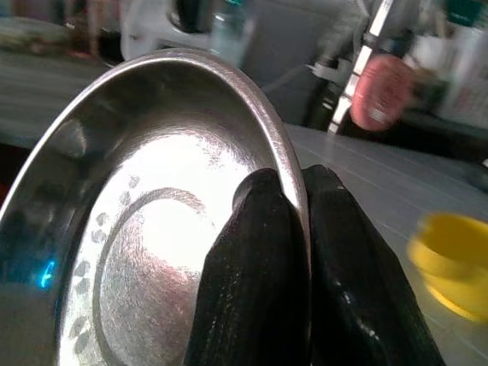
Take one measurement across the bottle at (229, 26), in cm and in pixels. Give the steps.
Actual size ≈ 6.2 cm
Edges: (212, 26), (244, 27)
Apparent size = sqrt((244 - 212)^2 + (27 - 26)^2) = 32 px
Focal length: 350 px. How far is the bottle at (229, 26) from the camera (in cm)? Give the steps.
Distance from the camera = focal length * actual size / apparent size = 350 * 6.2 / 32 = 67.8 cm
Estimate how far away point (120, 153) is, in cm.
17.0
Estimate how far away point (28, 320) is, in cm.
15.6
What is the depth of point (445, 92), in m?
0.77
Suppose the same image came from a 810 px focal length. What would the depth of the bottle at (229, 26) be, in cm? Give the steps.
Distance from the camera = focal length * actual size / apparent size = 810 * 6.2 / 32 = 156.9 cm
